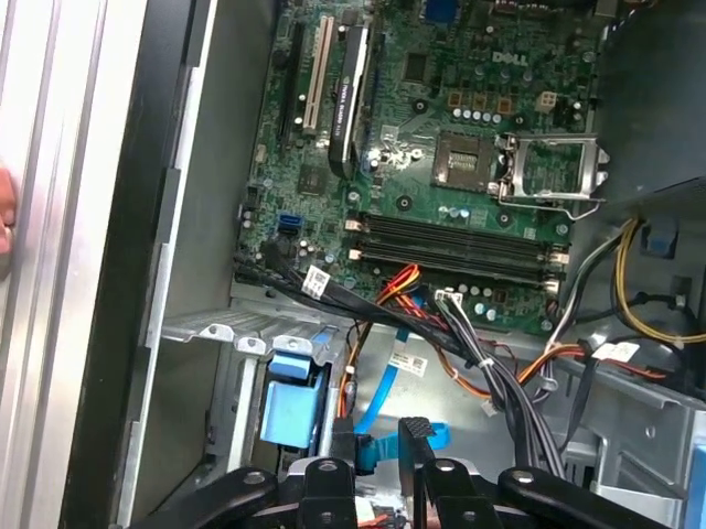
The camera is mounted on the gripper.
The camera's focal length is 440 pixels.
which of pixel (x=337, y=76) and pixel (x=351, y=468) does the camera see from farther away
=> pixel (x=337, y=76)
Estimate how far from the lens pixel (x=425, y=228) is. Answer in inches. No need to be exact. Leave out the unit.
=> 13
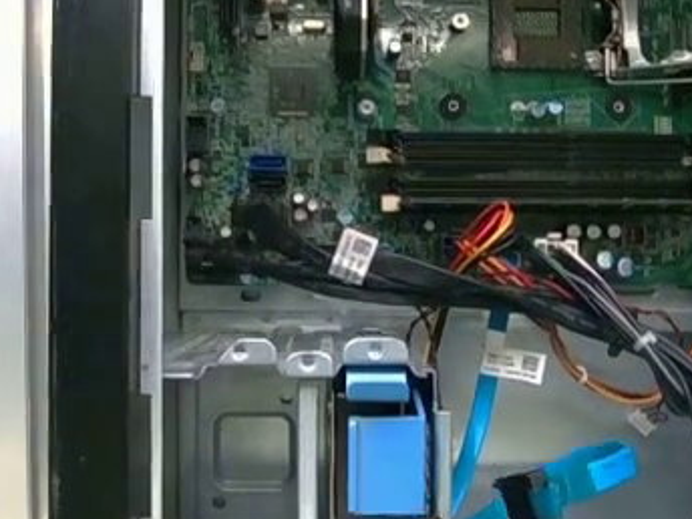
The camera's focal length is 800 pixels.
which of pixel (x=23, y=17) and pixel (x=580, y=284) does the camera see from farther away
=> pixel (x=23, y=17)
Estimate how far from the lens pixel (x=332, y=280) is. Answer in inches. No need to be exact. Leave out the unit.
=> 12
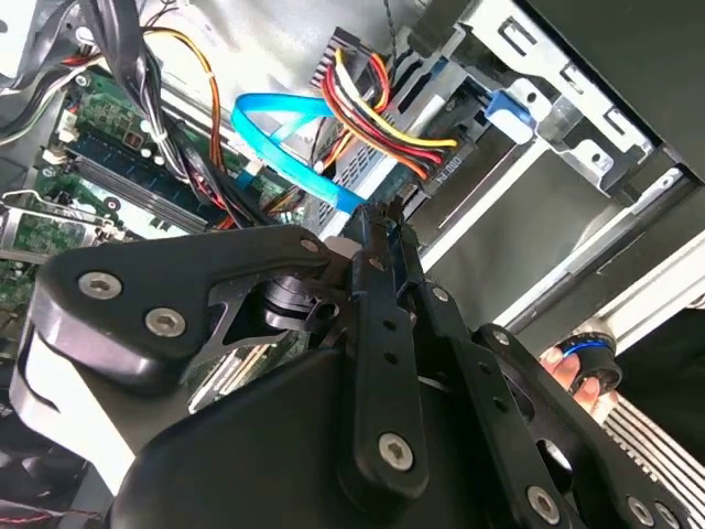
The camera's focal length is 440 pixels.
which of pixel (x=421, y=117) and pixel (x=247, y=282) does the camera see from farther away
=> pixel (x=421, y=117)
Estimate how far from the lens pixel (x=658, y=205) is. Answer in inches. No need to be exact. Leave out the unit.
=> 6
